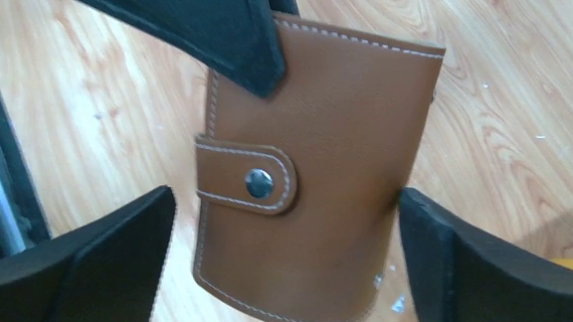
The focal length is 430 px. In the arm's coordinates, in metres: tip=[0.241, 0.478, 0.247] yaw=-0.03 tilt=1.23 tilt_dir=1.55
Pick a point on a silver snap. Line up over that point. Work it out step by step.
Silver snap: at (258, 179)
Going straight down, the gripper lands at: (286, 198)
Gap right in the picture ≈ -0.008 m
Gap up in the picture ≈ 0.001 m
Picture right, in the arm's axes = (cos(yaw), sin(yaw)) = (cos(-0.03), sin(-0.03)) = (1.000, -0.030)
Picture up, in the arm's axes = (-sin(yaw), cos(yaw)) = (0.030, 1.000)
Move = gap right × picture right + gap up × picture up = -0.008 × (1.000, -0.030) + 0.001 × (0.030, 1.000) = (-0.008, 0.001) m
Goal = tip + move = (0.241, 0.478) + (-0.008, 0.001) = (0.233, 0.479) m
Distance to move = √((-0.008)² + 0.001²) = 0.008 m
Lined up before moving (within 0.02 m)? 0.008 < 0.02, so yes
